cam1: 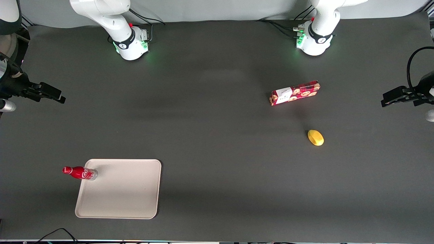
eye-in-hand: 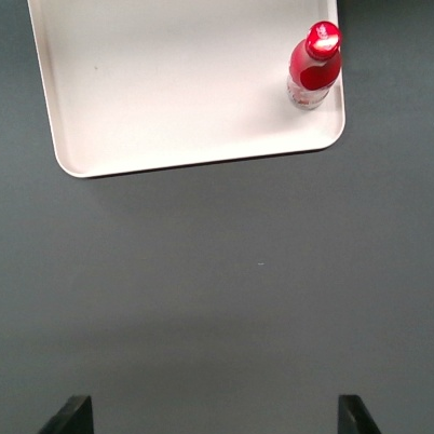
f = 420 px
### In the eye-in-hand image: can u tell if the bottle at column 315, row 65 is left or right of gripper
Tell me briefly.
The answer is right.

